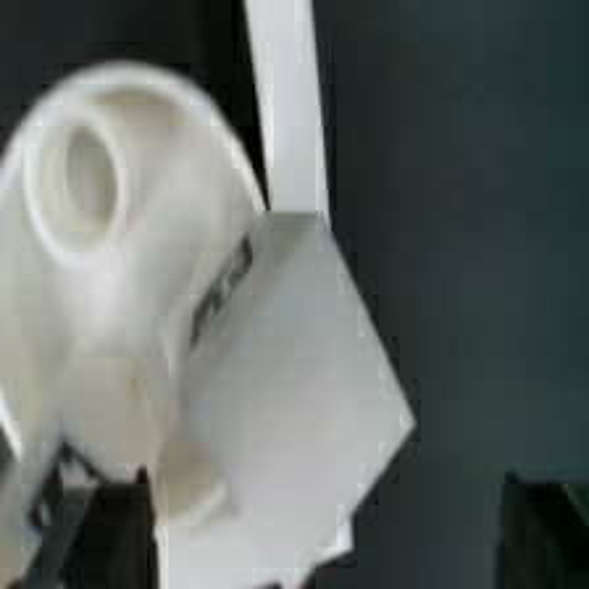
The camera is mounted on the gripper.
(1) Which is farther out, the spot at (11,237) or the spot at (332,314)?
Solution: My answer is the spot at (11,237).
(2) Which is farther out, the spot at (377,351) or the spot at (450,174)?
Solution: My answer is the spot at (450,174).
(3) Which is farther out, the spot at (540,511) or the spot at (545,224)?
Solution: My answer is the spot at (545,224).
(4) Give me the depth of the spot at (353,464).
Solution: Around 8.9 cm.
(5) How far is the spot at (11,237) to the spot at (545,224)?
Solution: They're about 22.3 cm apart.
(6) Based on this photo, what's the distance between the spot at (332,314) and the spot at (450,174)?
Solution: Around 12.2 cm.
